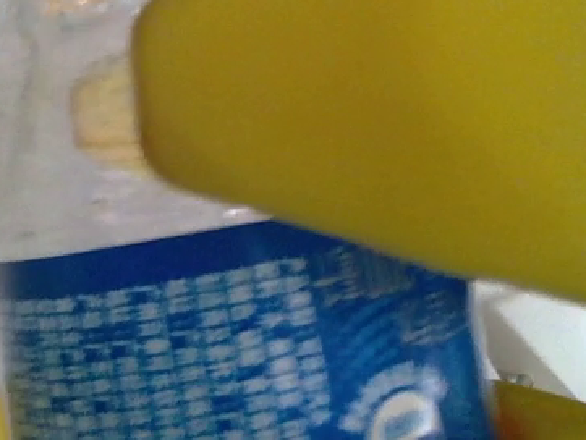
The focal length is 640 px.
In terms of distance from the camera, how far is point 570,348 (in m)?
0.67

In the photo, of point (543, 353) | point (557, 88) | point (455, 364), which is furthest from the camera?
point (543, 353)

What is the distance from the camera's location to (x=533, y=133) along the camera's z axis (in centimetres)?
4.3

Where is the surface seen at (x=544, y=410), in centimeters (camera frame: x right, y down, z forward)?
(3.1, 2.4, 8.5)

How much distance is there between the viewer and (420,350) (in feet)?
0.21

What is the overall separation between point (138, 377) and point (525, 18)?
0.04 m

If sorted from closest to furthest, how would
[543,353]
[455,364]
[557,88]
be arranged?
[557,88], [455,364], [543,353]

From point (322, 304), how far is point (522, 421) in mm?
37

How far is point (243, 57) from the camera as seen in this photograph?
0.157 feet

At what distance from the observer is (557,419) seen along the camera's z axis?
0.08 metres

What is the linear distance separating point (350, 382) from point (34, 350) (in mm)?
31

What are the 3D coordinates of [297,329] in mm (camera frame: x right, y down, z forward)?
(0, 10, 59)

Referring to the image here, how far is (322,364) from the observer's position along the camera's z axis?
2.35 inches

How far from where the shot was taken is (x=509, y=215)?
0.04m

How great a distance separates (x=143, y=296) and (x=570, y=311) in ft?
2.20

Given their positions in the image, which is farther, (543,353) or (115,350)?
(543,353)

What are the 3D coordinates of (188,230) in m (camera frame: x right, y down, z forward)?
(-0.009, 0.001, 0.056)

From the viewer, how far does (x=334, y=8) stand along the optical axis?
4.5 cm

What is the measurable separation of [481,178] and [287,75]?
15mm

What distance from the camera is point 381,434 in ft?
0.21

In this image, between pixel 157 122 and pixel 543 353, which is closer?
pixel 157 122

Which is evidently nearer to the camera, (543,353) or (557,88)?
(557,88)
